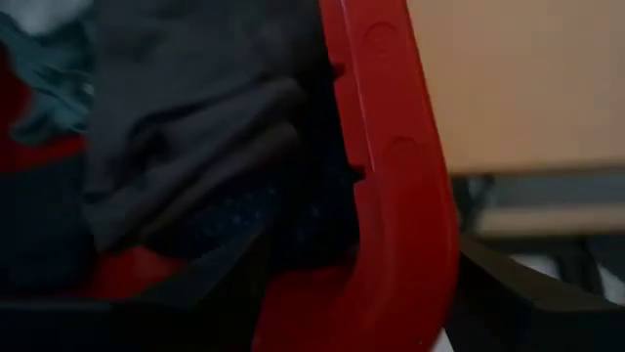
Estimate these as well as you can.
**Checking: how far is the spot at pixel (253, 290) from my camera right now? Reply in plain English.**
I'd estimate 3.4 in.

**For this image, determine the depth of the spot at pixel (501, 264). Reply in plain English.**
2.9 in or so.

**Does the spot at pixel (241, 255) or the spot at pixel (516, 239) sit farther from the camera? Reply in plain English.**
The spot at pixel (516, 239) sits farther back.

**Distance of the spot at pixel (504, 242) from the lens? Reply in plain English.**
10.1 in from the camera.

